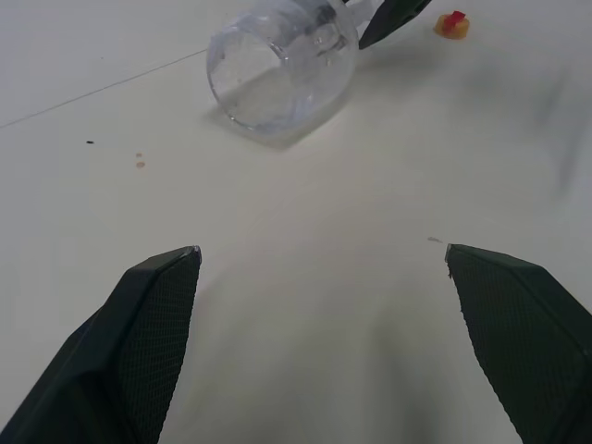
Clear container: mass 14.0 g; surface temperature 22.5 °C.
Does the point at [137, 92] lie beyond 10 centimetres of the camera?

Yep.

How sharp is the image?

Somewhat soft and slightly blurry.

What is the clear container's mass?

The clear container's mass is 14.0 g.

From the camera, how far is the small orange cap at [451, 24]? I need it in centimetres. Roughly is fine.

Maybe 32 centimetres.

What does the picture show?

A clear plastic cylindrical container lies on its side on a white surface, with a small orange and red object nearby and two dark gripper fingers in the foreground.

